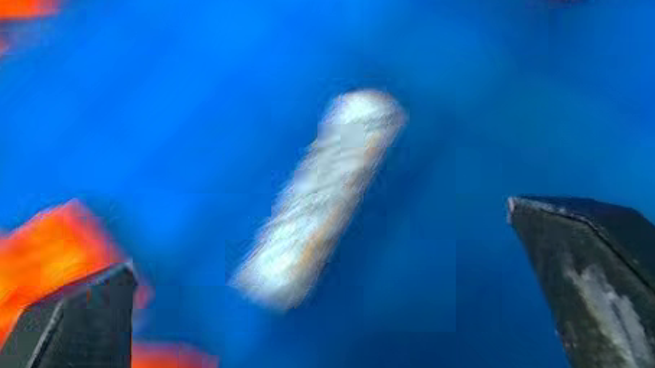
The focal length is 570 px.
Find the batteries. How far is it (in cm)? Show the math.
Pixel: (318, 199)
Opposite edges: (259, 305), (381, 91)
Size in pixels = √((381 − 259)² + (305 − 91)²) = 246 px
Physical size ≈ 6.9 cm
Distance from the camera = focal length × physical size / size in pixels = 570 × 6.9 / 246 = 16.0 cm
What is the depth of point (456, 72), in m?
0.158
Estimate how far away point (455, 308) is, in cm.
13.4
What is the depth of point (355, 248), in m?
0.145
